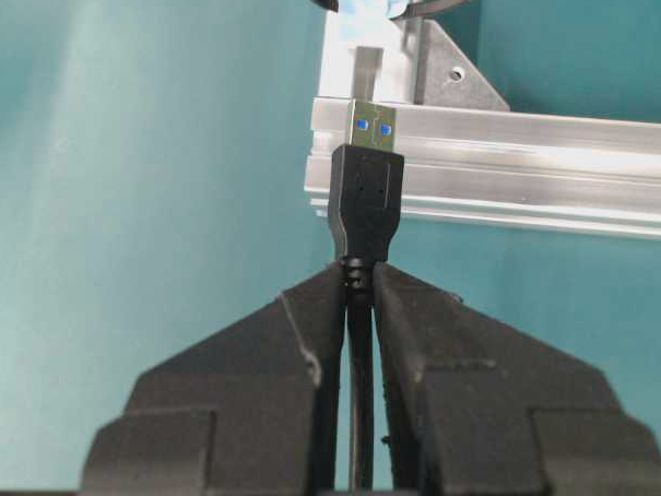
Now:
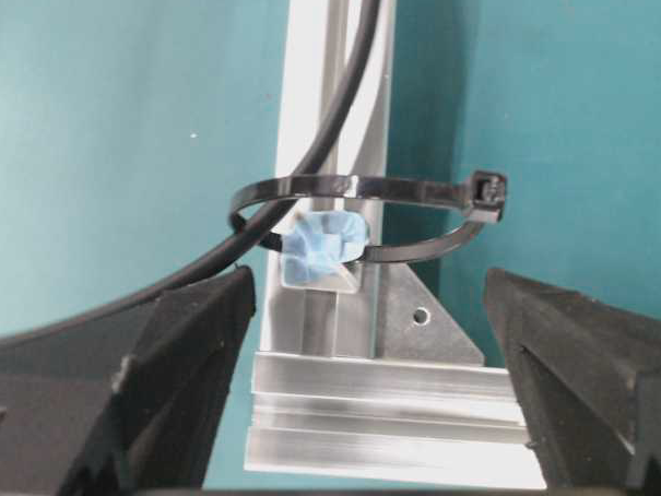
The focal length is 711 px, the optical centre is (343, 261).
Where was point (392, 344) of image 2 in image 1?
[431, 97]
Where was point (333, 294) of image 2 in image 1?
[381, 50]
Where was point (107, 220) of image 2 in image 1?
[189, 19]
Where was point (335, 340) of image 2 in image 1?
[381, 90]
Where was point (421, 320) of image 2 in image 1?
[456, 78]
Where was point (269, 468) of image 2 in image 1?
[324, 190]
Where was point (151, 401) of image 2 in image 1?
on the gripper
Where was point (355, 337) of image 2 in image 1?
[399, 89]
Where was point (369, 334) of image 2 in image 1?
[411, 88]
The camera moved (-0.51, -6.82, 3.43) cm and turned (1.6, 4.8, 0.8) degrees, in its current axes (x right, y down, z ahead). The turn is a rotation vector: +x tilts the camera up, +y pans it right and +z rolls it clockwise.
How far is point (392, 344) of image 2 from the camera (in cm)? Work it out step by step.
In image 1: (431, 97)
Lens distortion: small
Corrected for the turn = (431, 97) rotated by (-1.6, -4.8, -0.8) degrees = (369, 118)
Disparity in y = 118 − 344 = -226 px
Pixels from centre = 118 − 261 = -143 px
Depth = (focal length × move down − pixels from centre × move ahead) / disparity = (711 × (-6.82) − (-143) × 3.43) / (-226) = (-4849.02 − (-490.49)) / (-226) = -4358.53 / (-226) = 19.3 cm
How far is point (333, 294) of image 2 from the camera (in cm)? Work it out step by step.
In image 1: (381, 50)
Lens distortion: small
Corrected for the turn = (381, 50) rotated by (-1.6, -4.8, -0.8) degrees = (319, 72)
Disparity in y = 72 − 294 = -222 px
Pixels from centre = 72 − 261 = -189 px
Depth = (focal length × move down − pixels from centre × move ahead) / disparity = (711 × (-6.82) − (-189) × 3.43) / (-222) = (-4849.02 − (-648.27)) / (-222) = -4200.75 / (-222) = 18.9 cm
